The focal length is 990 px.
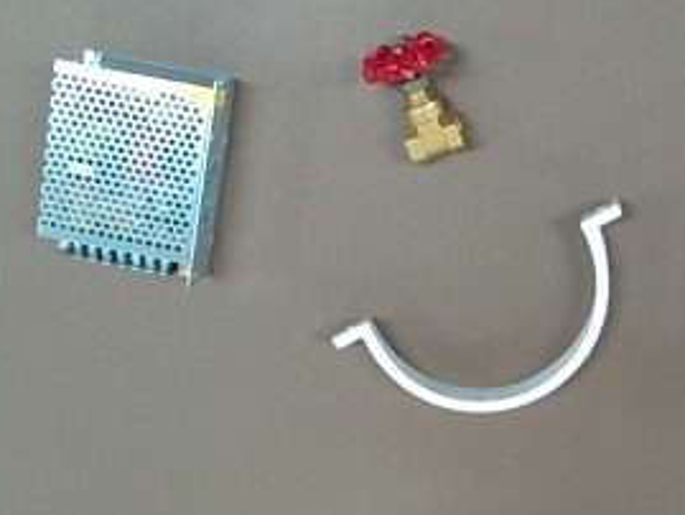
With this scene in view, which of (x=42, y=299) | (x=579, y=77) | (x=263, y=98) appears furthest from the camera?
(x=42, y=299)

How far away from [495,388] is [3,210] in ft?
1.123

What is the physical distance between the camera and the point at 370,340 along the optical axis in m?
0.632

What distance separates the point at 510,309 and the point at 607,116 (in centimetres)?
13.8

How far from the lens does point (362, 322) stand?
63.3cm

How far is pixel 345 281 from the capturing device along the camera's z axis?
650 millimetres

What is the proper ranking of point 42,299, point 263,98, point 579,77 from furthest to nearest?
point 42,299
point 263,98
point 579,77

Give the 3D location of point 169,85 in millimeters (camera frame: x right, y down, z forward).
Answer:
(-101, -103, 613)

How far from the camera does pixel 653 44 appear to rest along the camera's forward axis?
580 millimetres

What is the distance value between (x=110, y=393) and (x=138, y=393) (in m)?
0.019

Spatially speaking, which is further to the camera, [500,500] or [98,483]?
[98,483]

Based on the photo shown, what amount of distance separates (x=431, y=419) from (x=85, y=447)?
0.782 ft

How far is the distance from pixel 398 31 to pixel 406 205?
4.27 inches

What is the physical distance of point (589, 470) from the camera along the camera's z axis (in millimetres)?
640

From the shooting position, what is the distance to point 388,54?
0.579m

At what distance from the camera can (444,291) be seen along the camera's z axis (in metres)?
0.638

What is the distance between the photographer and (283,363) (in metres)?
0.670

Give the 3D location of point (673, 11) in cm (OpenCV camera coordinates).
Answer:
(20.1, -15.0, 57.4)

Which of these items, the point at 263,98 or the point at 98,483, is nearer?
the point at 263,98

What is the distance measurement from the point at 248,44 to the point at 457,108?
137 millimetres

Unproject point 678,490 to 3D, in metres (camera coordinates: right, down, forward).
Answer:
(0.222, 0.155, 0.630)

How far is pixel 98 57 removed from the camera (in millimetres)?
640
